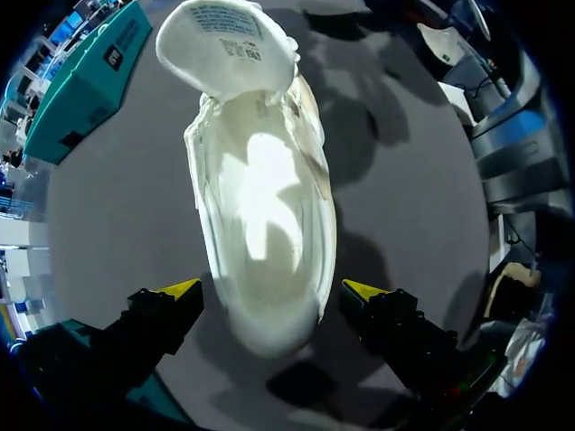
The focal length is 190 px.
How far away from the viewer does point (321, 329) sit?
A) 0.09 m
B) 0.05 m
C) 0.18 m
C
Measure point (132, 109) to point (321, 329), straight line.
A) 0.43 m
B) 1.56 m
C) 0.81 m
A
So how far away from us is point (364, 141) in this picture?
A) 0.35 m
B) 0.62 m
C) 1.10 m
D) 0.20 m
D
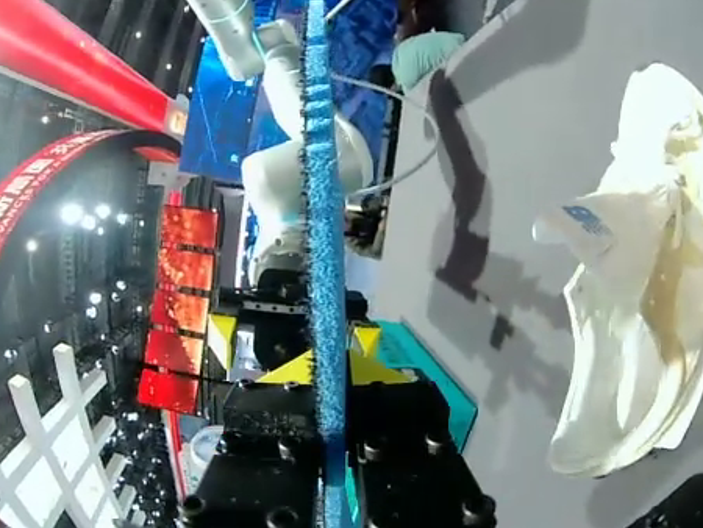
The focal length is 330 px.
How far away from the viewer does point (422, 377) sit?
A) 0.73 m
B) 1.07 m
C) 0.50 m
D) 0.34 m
C
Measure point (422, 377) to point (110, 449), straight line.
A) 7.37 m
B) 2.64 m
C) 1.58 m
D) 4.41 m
A
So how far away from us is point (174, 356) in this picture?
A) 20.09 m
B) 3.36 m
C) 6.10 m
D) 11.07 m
C
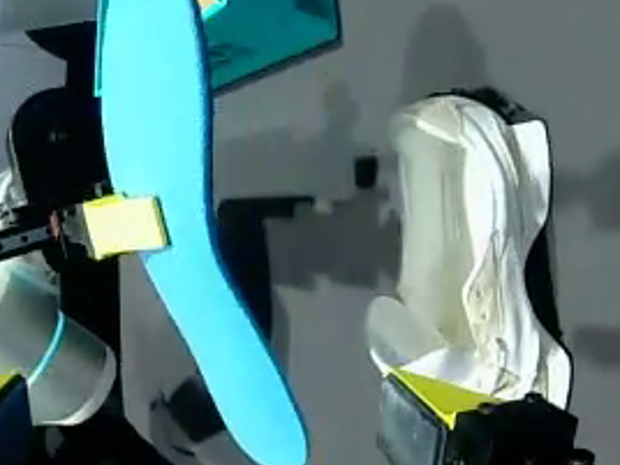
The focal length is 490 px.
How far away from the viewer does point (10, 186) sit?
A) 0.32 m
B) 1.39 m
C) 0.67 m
A
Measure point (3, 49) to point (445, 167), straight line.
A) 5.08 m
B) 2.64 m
B
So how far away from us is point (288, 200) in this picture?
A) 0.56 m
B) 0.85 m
A
